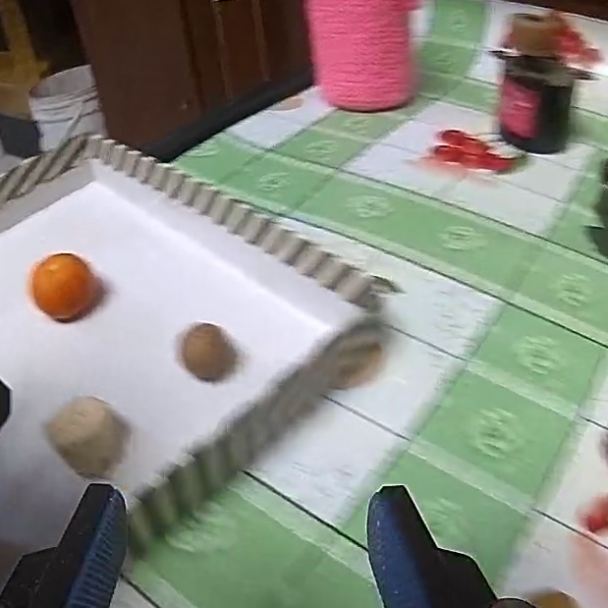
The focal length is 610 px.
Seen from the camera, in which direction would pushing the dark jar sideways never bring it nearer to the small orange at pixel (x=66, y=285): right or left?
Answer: right
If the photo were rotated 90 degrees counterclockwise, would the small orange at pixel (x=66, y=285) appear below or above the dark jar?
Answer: below
